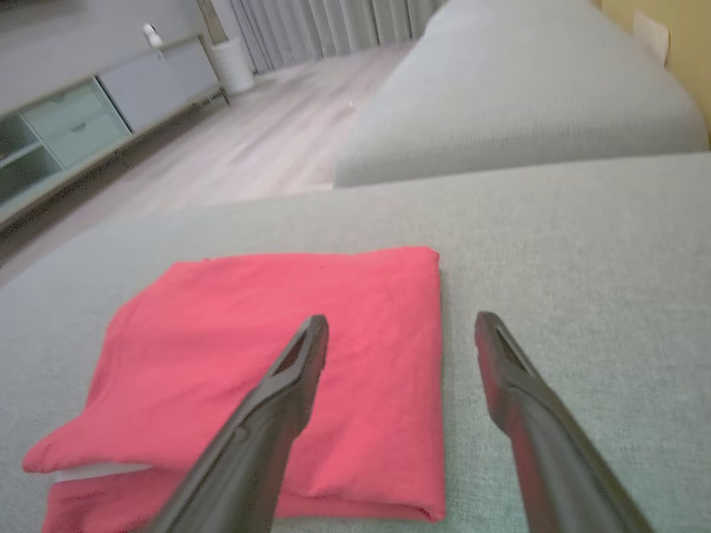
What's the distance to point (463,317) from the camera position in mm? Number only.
209

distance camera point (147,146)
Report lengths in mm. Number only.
2691

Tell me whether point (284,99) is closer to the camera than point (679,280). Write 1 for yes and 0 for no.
0

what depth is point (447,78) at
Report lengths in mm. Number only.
677

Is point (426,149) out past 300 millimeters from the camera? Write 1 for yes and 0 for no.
1

